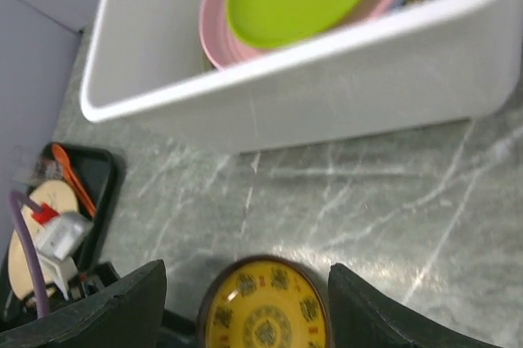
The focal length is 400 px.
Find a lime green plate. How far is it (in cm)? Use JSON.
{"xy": [269, 14], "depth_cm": 33.6}
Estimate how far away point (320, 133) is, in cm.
34.7
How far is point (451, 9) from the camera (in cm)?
17.0
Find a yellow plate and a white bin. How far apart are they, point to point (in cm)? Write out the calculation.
Yellow plate: pixel (263, 313), depth ≈ 38.5 cm
White bin: pixel (439, 59), depth ≈ 21.8 cm
Gap in the image plane ≈ 20.3 cm
Depth gap = 38.5 - 21.8 = 16.7 cm
Distance = sqrt(gap in the image plane^2 + depth gap^2) = sqrt(20.3^2 + 16.7^2) = 26.3 cm
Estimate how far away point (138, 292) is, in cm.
11.9
